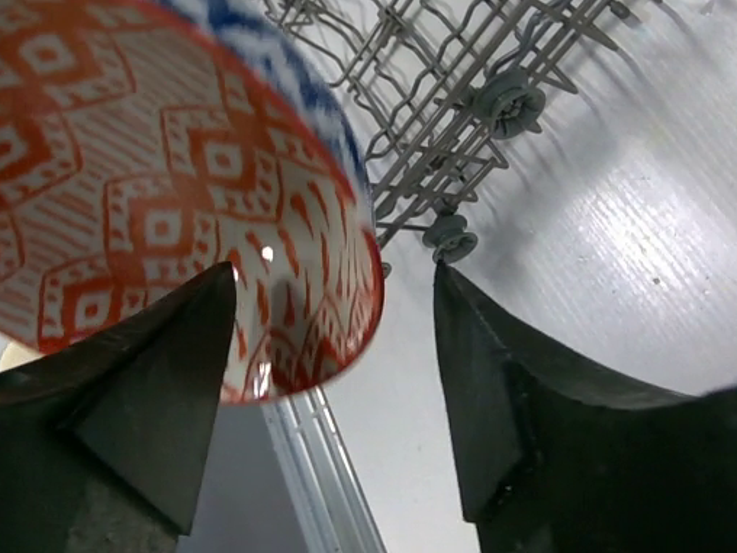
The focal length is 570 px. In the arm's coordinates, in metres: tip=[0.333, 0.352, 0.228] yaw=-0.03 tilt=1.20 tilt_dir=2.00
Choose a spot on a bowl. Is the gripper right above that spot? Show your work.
Bowl: at (90, 142)
Going straight down, the gripper lands at: (657, 272)
Gap right in the picture ≈ -0.033 m
Gap up in the picture ≈ 0.033 m
Picture right, in the arm's axes = (cos(yaw), sin(yaw)) = (cos(-0.03), sin(-0.03)) = (1.000, -0.030)
Picture up, in the arm's axes = (-sin(yaw), cos(yaw)) = (0.030, 1.000)
Move = gap right × picture right + gap up × picture up = -0.033 × (1.000, -0.030) + 0.033 × (0.030, 1.000) = (-0.032, 0.034) m
Goal = tip + move = (0.333, 0.352) + (-0.032, 0.034) = (0.301, 0.386) m
Length of the move = √((-0.032)² + 0.034²) = 0.047 m
Lined up (within 0.02 m)? 0.047 ≥ 0.02, so no
